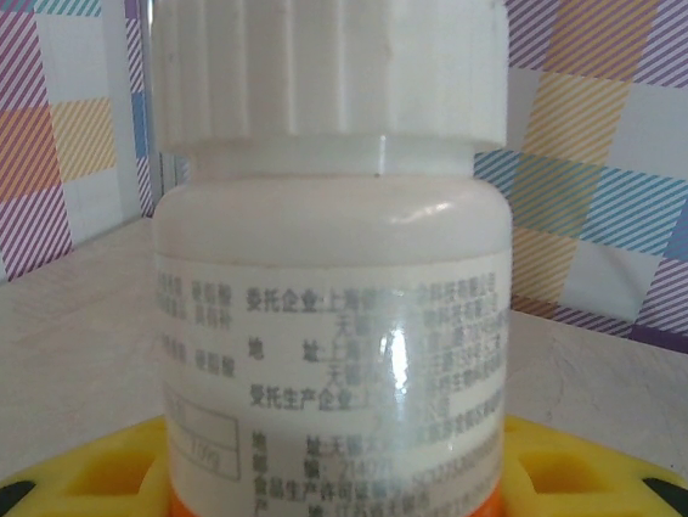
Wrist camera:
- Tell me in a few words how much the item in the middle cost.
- Can't tell from the photo.
- Depth reading at the bottle @ x=327, y=260?
- 4.5 cm.
- Determine whether the surface at x=185, y=481 is located at a distance greater than 3 cm from the camera. (Y/N)
- Y.
- farther from camera: the surface at x=264, y=472 or the surface at x=134, y=417?
- The surface at x=134, y=417.
- please estimate depth for the surface at x=353, y=503
- 4.8 cm.
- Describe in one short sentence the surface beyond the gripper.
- It is a pale, light grayish surface.
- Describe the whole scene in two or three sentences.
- A white plastic bottle with a ridged screw cap fills the middle of the view, with a label of small Chinese text on its front. Yellow gripper fingers show at the lower left and right. Behind it are a pale surface and a backdrop of colorful striped squares on white.
